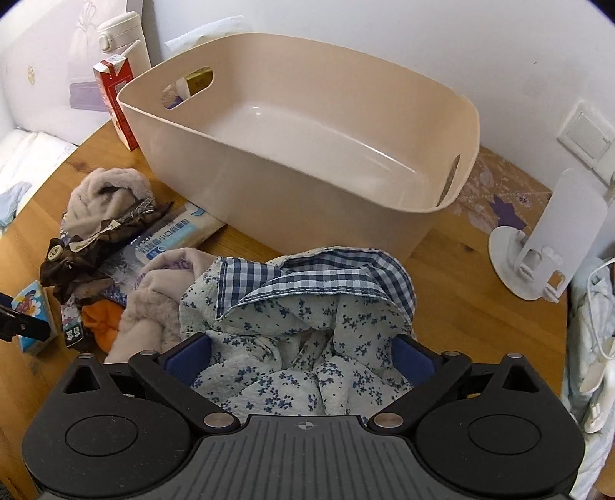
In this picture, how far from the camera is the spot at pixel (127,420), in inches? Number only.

2

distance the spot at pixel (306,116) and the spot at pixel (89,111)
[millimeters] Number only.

416

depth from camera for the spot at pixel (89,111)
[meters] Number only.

0.34

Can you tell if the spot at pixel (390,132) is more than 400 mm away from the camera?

no

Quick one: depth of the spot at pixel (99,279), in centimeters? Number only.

17

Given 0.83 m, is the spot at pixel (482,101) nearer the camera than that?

yes

